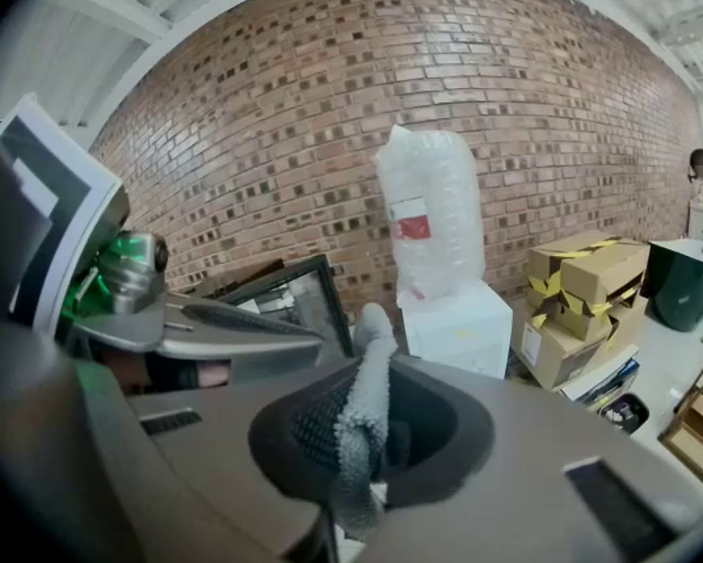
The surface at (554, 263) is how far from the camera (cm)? 42.6 cm
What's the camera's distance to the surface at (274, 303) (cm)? 60.5 cm
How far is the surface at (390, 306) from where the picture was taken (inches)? 34.6 in
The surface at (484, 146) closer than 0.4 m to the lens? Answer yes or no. no
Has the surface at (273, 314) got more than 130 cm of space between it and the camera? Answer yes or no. no
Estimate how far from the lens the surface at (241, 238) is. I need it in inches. 32.8 in
